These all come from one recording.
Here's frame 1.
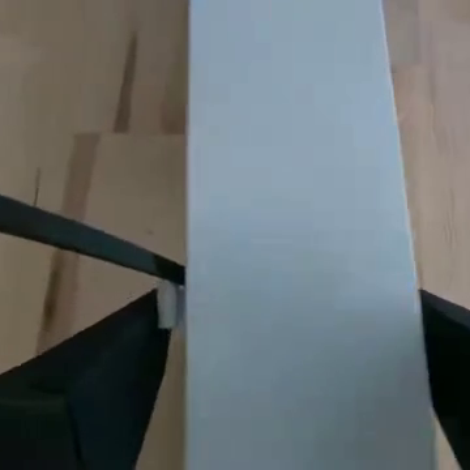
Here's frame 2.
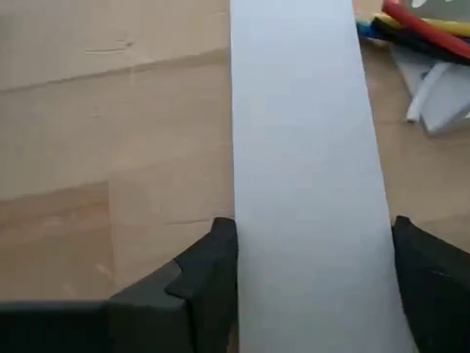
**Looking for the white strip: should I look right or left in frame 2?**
Right

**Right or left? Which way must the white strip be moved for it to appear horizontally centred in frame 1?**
Left

